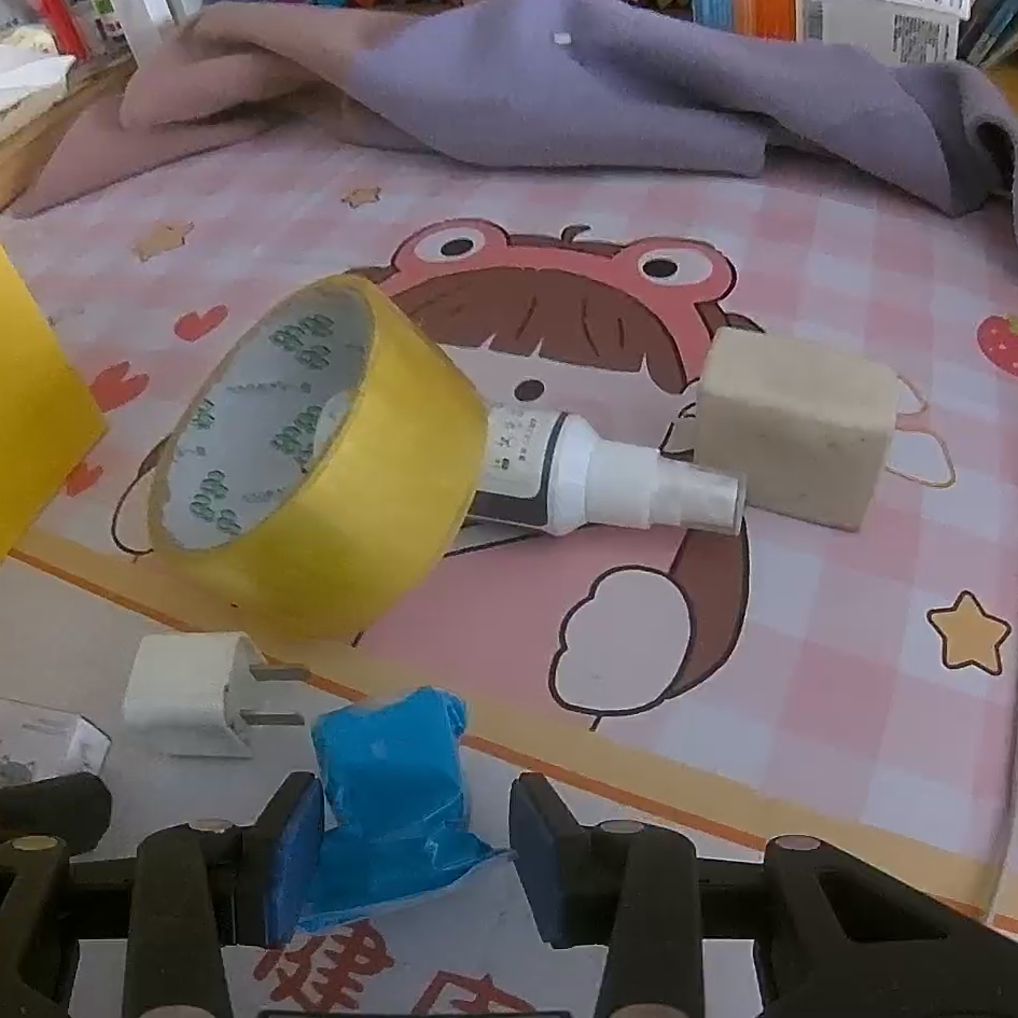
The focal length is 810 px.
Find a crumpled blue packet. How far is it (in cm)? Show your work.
Position in the image: (394, 800)
Endpoints: (358, 705), (398, 903)
Size in pixels = sqrt((398 - 358)^2 + (903 - 705)^2) = 202 px
Physical size: about 3.5 cm
Depth = focal length * physical size / size in pixels = 810 * 3.5 / 202 = 14.0 cm
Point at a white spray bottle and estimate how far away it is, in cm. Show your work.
Position in the image: (601, 483)
Endpoints: (484, 459), (743, 508)
Size in pixels = sqrt((743 - 484)^2 + (508 - 459)^2) = 264 px
Physical size: about 6.6 cm
Depth = focal length * physical size / size in pixels = 810 * 6.6 / 264 = 20.2 cm
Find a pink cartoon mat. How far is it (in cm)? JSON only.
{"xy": [814, 617], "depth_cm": 18.7}
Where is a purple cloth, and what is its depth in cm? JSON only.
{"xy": [601, 88], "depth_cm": 30.0}
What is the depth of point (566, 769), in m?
0.180
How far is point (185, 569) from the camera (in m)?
0.185
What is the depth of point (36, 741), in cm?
17.0
